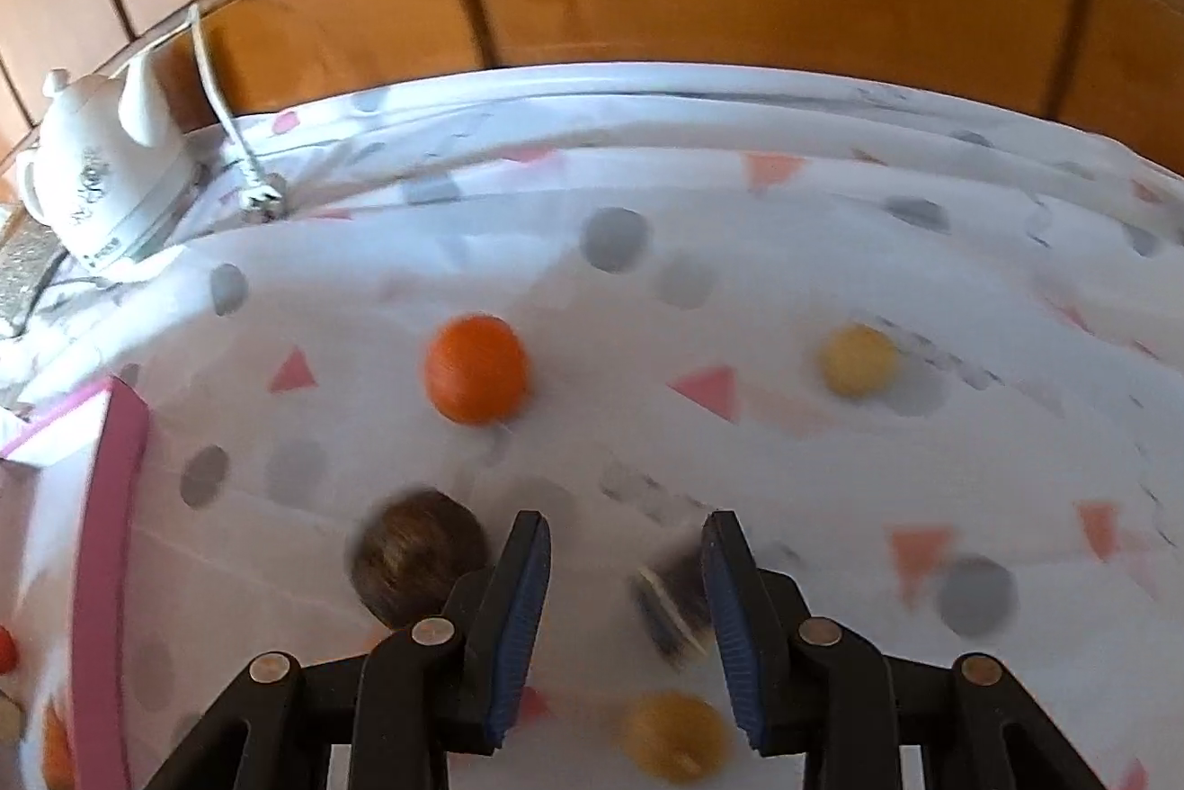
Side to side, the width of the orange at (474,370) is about 3.7 cm.
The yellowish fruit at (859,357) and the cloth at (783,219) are 7.7 cm apart.
